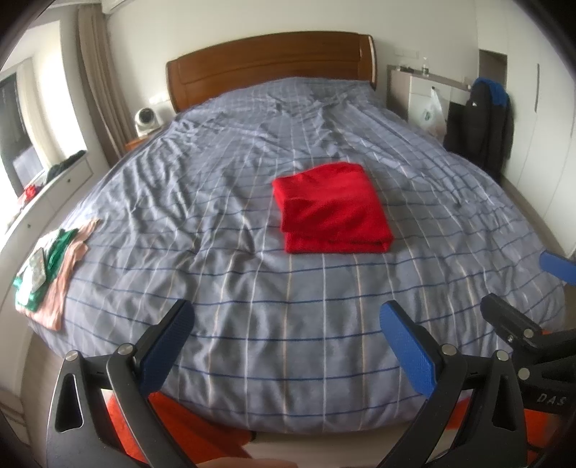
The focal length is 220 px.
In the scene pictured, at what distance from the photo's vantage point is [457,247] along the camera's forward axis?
305 millimetres

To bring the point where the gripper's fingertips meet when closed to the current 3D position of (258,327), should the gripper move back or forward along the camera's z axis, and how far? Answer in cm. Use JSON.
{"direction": "forward", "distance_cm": 12.9}

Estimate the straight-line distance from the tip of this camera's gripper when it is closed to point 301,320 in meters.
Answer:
0.147

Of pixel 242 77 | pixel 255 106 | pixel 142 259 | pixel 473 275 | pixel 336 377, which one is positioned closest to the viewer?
pixel 336 377

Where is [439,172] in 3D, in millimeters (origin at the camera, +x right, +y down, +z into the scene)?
(411, -172, 470)

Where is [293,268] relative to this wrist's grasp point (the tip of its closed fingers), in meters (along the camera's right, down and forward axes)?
(0.012, 0.010, 0.186)

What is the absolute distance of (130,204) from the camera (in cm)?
51.5

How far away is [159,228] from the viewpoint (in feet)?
1.396

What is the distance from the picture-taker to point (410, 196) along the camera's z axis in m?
0.418

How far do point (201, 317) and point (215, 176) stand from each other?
390mm

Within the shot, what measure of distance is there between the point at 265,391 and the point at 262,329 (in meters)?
0.081

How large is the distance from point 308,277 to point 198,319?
16.4 centimetres

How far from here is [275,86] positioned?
4.083 ft

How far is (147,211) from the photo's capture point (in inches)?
19.02

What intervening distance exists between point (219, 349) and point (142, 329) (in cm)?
12.8

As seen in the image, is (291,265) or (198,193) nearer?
(291,265)

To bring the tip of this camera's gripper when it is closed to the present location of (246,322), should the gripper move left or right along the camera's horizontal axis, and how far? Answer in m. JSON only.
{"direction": "left", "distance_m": 0.049}

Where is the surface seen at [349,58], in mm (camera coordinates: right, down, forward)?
(504, -1417, 1289)

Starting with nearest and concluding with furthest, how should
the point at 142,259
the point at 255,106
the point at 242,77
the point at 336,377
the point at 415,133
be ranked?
1. the point at 336,377
2. the point at 142,259
3. the point at 415,133
4. the point at 255,106
5. the point at 242,77

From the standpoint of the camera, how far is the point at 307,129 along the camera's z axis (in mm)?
778

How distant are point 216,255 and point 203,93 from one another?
179.0 centimetres

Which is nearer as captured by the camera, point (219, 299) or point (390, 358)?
point (390, 358)

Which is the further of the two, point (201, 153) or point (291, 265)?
point (201, 153)

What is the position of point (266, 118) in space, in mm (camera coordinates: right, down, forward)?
(-92, -589, 988)

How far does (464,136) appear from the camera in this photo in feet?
4.087

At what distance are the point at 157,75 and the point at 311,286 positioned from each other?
233.7 cm

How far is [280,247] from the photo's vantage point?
0.349 m
